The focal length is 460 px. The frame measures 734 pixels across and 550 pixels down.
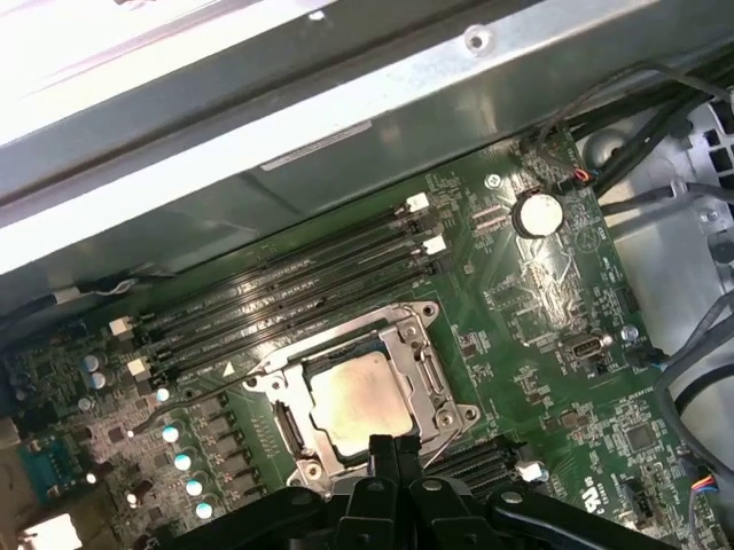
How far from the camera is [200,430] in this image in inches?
8.89

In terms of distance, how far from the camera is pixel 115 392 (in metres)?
0.23

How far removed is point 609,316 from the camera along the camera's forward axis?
0.22m

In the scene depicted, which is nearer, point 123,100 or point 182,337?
point 123,100

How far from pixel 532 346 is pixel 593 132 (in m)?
0.12

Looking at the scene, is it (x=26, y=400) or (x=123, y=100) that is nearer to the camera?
(x=123, y=100)

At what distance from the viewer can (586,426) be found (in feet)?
0.74

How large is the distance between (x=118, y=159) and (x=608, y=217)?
0.766ft

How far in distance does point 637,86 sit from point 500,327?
13.5 centimetres

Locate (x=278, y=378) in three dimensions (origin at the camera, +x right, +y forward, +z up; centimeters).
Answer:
(-4.1, 21.8, -4.7)

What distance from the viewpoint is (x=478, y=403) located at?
0.738 feet

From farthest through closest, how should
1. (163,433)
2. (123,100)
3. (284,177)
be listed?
(163,433) > (284,177) > (123,100)

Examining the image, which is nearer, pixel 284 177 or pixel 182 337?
pixel 284 177

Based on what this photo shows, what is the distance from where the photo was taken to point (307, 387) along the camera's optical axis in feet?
0.71

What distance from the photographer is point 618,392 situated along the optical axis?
0.737 ft

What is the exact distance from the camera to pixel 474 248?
0.22 meters

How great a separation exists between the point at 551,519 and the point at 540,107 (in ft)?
0.50

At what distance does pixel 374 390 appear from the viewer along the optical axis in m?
0.22

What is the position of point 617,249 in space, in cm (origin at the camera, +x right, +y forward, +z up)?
(13.2, 23.5, 1.6)

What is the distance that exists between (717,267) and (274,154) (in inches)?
10.05

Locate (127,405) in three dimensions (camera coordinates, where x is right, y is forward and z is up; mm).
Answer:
(-118, 226, -63)

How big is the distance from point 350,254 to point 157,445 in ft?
0.45

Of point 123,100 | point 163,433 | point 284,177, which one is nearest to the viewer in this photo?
point 123,100
